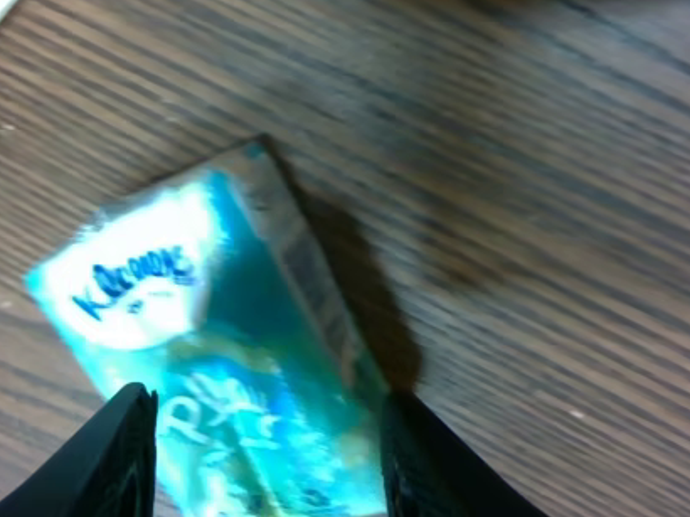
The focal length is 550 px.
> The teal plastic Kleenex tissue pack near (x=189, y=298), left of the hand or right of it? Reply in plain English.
Relative to the gripper, the teal plastic Kleenex tissue pack near (x=189, y=298) is on the left.
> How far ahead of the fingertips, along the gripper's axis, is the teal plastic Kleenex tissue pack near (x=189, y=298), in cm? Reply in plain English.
Counting only the direction the gripper points, the teal plastic Kleenex tissue pack near (x=189, y=298) is ahead of the jaw tips by 1.4 centimeters.
